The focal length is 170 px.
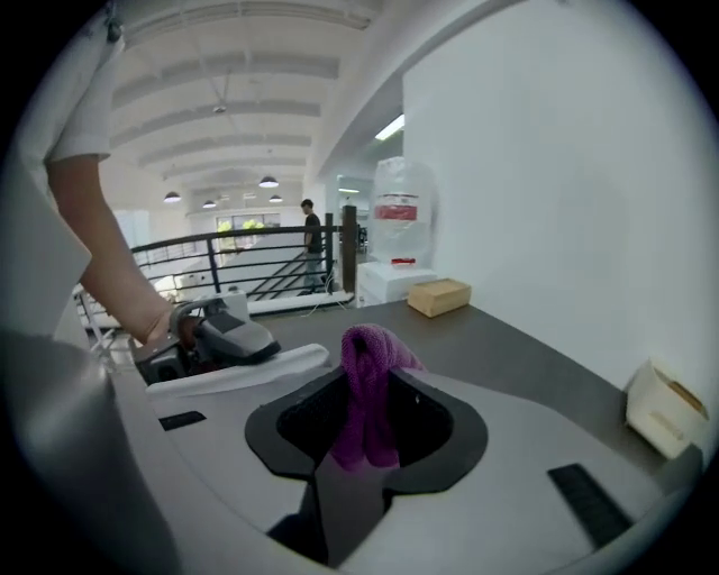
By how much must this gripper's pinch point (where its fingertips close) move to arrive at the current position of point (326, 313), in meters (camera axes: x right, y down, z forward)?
(-0.126, 0.045, 0.437)

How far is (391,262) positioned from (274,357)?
657mm

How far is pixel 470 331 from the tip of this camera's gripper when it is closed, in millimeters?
490

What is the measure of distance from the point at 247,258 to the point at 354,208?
5.101 feet

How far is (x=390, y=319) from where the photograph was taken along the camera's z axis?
52.7 centimetres

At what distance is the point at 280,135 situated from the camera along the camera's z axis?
9.262 ft

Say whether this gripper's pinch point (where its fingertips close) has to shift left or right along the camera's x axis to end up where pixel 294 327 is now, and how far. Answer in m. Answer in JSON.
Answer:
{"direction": "left", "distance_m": 0.200}

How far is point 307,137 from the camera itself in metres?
3.11

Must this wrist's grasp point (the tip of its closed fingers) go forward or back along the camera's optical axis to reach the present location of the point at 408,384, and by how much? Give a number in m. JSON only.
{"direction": "back", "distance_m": 0.028}

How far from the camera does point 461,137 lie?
20.21 inches

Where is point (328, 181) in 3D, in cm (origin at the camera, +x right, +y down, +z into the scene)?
(-94.2, -254.5, 376.3)

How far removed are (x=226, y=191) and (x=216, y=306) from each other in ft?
19.37

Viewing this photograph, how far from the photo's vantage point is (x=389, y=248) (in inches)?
27.74

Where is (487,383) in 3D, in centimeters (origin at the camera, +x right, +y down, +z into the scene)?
(25.2, 20.9, 28.0)

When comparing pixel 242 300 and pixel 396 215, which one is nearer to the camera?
pixel 242 300

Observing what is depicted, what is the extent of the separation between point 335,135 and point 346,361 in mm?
2751

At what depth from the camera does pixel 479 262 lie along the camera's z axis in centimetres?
57.2

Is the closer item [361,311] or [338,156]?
[361,311]

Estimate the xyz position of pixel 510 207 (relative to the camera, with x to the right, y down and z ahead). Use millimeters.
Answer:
(473, -253, 428)

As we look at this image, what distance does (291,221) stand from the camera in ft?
15.56

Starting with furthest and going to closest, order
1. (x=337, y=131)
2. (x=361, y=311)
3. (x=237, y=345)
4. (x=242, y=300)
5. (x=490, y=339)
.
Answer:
(x=337, y=131)
(x=361, y=311)
(x=490, y=339)
(x=242, y=300)
(x=237, y=345)

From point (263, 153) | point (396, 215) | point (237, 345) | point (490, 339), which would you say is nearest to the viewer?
point (237, 345)

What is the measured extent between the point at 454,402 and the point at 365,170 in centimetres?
480.0

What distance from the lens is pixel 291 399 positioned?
0.199 ft

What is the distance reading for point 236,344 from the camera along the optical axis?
92 millimetres

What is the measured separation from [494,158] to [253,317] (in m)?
2.44

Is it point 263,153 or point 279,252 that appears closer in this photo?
point 279,252
